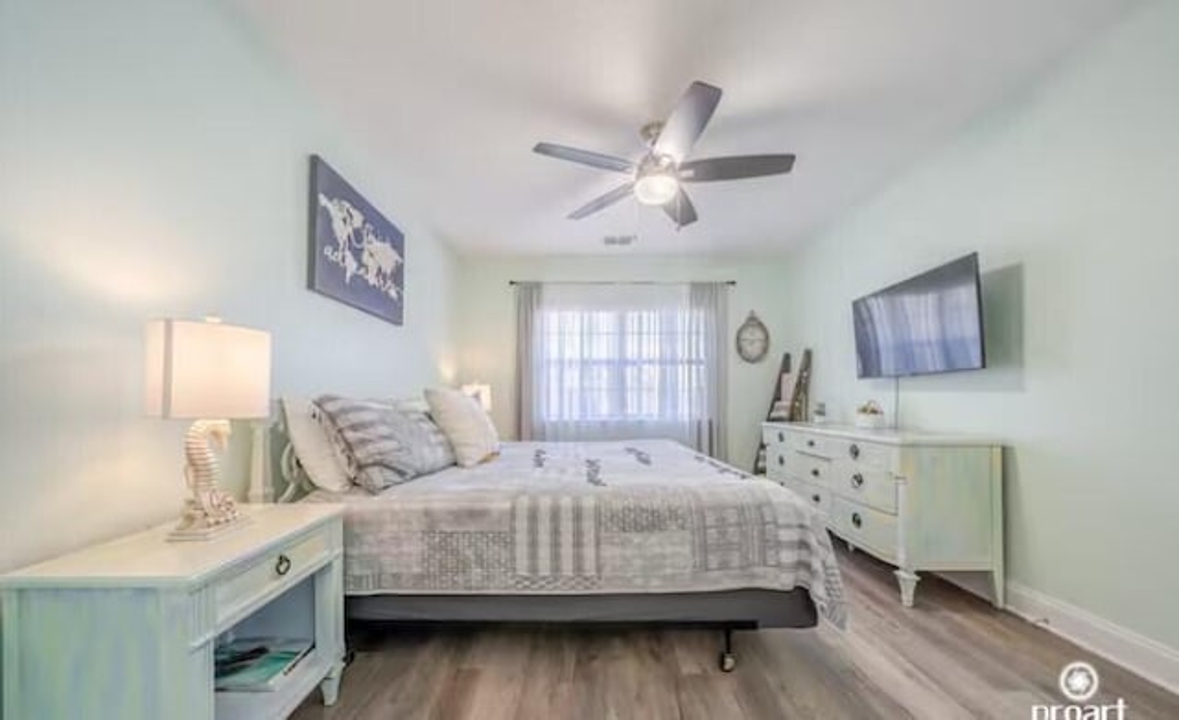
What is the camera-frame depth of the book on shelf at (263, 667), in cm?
151.8
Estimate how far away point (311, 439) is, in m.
2.035
